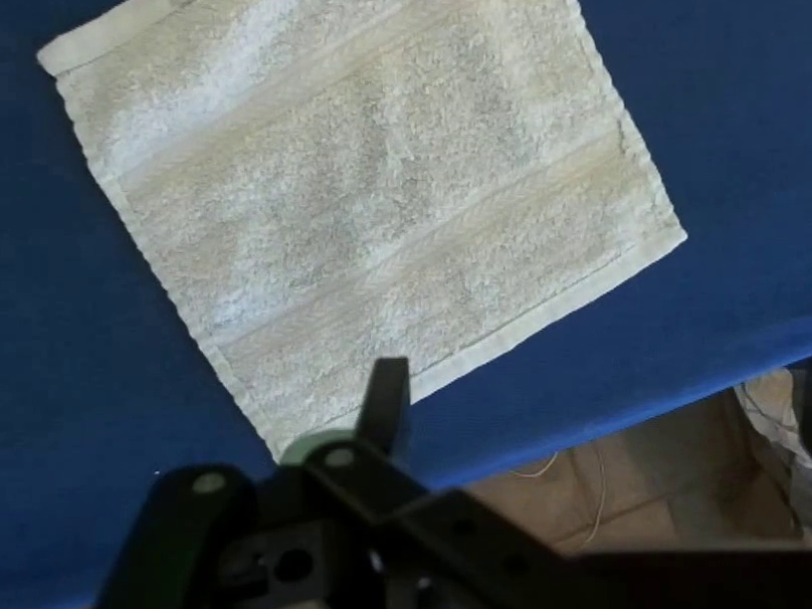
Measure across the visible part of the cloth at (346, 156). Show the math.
Actual span ≈ 22.9 cm
Opposite edges: (150, 264), (583, 26)
Span in the image = sqrt((583 - 150)^2 + (264 - 26)^2) = 494 px
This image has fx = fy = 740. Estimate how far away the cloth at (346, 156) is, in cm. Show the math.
Distance from the camera = focal length * actual span / span in the image = 740 * 22.9 / 494 = 34.3 cm
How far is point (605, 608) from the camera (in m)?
0.075
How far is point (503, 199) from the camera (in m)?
0.356
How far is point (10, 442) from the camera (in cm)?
34.7
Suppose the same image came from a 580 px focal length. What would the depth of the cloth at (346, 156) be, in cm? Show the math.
Distance from the camera = focal length * actual span / span in the image = 580 * 22.9 / 494 = 26.9 cm
